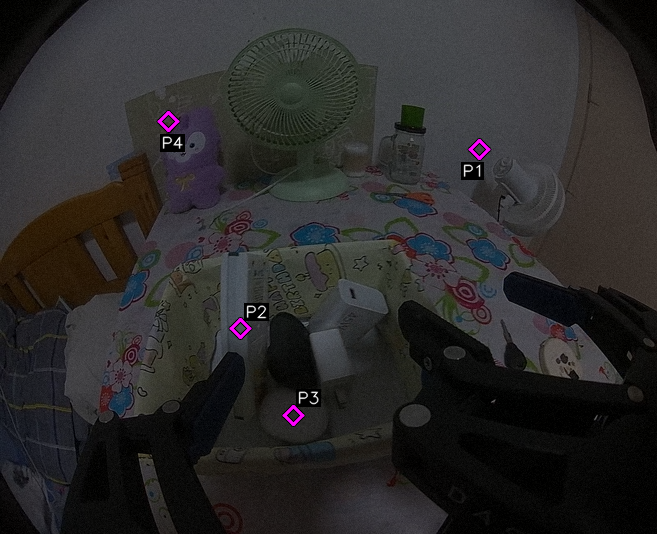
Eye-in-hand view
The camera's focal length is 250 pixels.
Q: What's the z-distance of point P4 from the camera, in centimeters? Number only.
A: 37.8
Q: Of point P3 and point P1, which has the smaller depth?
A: point P3
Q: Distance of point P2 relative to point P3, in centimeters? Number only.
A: 7.8
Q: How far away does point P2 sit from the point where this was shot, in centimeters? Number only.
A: 15.5
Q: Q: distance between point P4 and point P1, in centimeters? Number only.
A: 91.6
